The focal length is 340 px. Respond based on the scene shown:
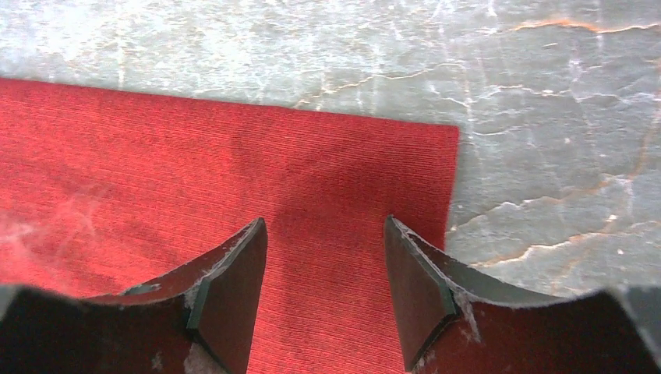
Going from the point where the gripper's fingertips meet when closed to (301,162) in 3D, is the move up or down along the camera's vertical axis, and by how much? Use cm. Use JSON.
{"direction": "up", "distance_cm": 2.9}

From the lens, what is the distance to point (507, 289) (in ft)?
0.243

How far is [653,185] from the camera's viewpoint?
136 millimetres

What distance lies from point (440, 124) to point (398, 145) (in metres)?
0.021

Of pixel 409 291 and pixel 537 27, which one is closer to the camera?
pixel 409 291

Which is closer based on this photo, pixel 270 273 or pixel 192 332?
pixel 192 332

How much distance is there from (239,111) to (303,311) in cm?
10.2

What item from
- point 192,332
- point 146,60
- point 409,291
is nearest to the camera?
point 192,332

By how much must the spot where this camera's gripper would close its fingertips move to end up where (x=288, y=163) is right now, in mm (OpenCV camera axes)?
(-17, -29, 11)

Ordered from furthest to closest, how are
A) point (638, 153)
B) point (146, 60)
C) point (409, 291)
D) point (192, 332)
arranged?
1. point (146, 60)
2. point (638, 153)
3. point (409, 291)
4. point (192, 332)

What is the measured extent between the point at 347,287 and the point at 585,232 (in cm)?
10.5

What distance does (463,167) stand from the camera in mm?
148

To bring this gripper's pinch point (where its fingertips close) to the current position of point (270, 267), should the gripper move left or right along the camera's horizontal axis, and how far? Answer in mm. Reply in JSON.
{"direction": "left", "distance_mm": 27}

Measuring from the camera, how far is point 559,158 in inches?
5.58

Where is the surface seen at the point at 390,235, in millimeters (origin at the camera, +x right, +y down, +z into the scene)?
(25, 19, 136)

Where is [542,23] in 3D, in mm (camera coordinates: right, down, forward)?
(90, -69, 141)

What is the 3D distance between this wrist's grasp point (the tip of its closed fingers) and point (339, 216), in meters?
0.011

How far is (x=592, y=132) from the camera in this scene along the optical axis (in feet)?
0.457

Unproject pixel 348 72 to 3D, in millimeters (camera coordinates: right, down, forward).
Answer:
(9, -54, 155)

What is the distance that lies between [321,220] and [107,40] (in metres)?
0.147

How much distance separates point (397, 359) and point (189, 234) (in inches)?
4.66

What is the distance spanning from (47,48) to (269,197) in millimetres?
148

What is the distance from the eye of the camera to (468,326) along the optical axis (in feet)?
0.200

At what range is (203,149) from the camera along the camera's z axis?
16.7 centimetres

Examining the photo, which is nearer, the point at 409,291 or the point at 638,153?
the point at 409,291

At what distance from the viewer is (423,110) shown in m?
0.150

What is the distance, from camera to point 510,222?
14.6 cm
